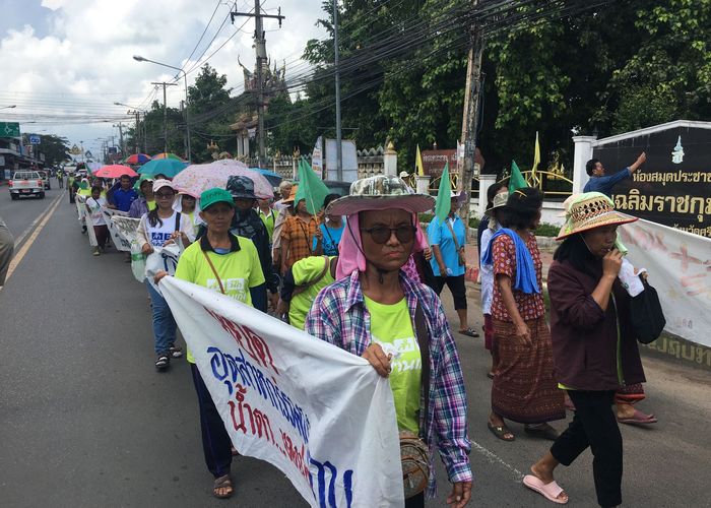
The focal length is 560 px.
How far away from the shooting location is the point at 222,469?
3.20m

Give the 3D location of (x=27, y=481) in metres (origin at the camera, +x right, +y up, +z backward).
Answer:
(-1.93, -1.34, -3.30)

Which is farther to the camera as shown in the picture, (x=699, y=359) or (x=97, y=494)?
(x=699, y=359)

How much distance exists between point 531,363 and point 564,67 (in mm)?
16227

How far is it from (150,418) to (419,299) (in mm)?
2969

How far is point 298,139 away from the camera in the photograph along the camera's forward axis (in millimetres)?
33406

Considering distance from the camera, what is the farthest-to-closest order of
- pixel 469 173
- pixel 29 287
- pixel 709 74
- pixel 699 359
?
1. pixel 709 74
2. pixel 469 173
3. pixel 29 287
4. pixel 699 359

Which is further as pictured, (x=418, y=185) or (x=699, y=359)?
(x=418, y=185)

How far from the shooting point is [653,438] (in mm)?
3924

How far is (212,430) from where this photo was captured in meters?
3.10

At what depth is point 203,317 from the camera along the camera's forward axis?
2752 millimetres

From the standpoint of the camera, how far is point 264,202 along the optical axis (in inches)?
328

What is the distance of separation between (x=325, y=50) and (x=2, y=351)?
23.2 metres

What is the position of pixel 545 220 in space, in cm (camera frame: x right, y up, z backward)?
(467, 81, -1372)

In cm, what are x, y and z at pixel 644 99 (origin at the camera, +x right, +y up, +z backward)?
(696, 373, -1346)

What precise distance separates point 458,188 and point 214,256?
8924 mm

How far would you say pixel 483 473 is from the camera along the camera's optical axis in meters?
3.43

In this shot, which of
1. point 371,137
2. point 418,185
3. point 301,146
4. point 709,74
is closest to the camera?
point 709,74

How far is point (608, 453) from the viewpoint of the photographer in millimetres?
2570

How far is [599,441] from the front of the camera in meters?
2.59

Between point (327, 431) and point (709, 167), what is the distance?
28.6 ft

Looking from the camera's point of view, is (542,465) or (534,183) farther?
(534,183)

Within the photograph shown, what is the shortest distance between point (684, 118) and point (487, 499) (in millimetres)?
14032
